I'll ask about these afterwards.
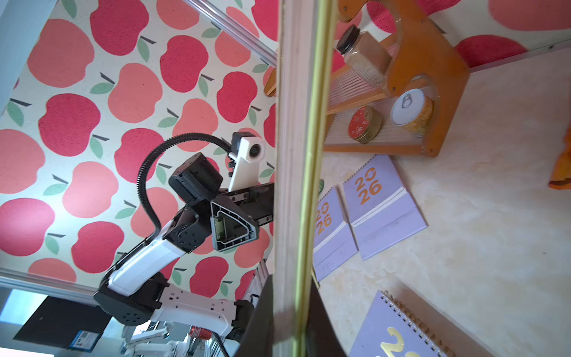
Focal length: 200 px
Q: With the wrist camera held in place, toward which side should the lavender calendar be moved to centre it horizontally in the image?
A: left
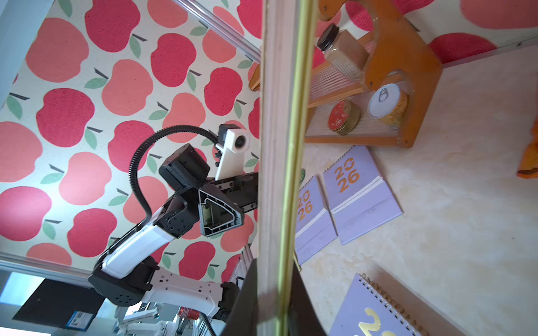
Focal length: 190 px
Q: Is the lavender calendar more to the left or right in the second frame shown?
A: right
